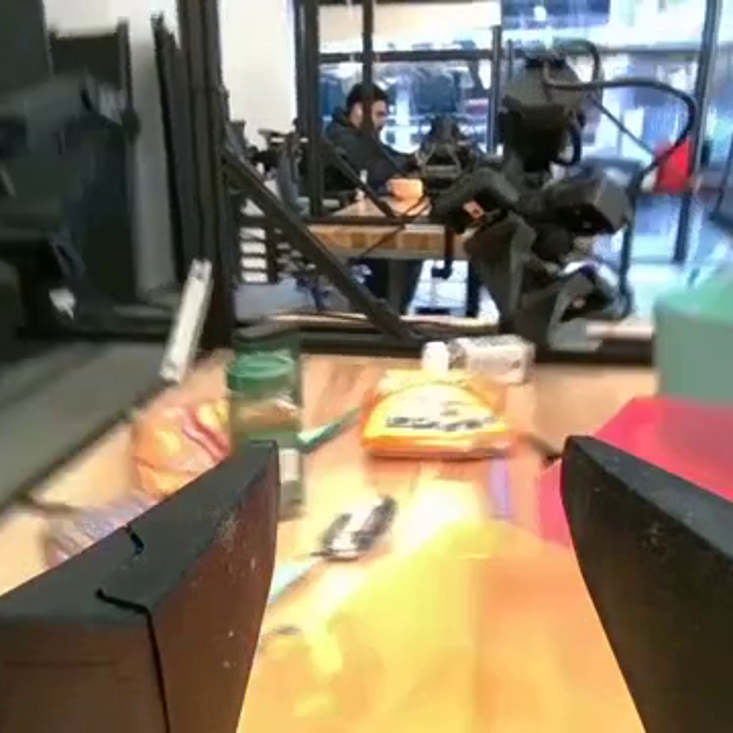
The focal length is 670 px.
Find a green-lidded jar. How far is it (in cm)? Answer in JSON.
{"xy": [259, 373], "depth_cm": 42.2}
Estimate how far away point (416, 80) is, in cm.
350.9
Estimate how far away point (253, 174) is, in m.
0.74
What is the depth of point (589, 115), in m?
0.57
